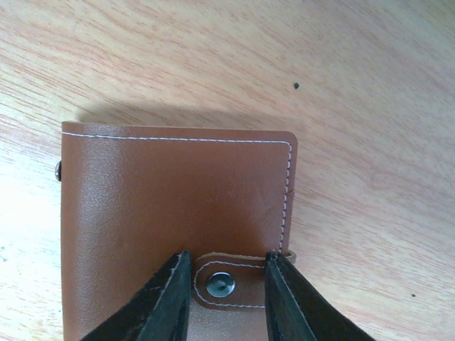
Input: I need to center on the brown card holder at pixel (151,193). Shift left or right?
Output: Left.
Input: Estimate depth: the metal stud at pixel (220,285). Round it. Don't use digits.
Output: Nine centimetres.
